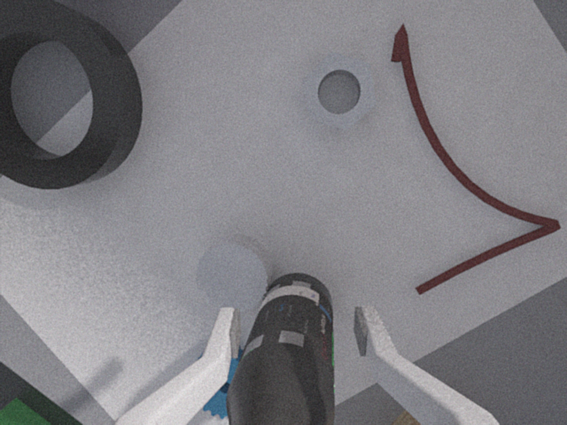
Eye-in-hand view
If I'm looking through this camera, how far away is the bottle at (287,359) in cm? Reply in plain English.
The camera is separated from the bottle at (287,359) by 16 cm.
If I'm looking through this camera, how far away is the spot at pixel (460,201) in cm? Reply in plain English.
The camera is separated from the spot at pixel (460,201) by 24 cm.
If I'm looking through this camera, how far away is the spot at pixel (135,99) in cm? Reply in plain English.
The camera is separated from the spot at pixel (135,99) by 24 cm.
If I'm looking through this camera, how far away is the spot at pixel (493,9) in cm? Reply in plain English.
The camera is separated from the spot at pixel (493,9) by 21 cm.
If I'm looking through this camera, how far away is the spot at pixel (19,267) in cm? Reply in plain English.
The camera is separated from the spot at pixel (19,267) by 29 cm.
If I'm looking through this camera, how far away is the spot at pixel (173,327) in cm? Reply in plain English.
The camera is separated from the spot at pixel (173,327) by 28 cm.
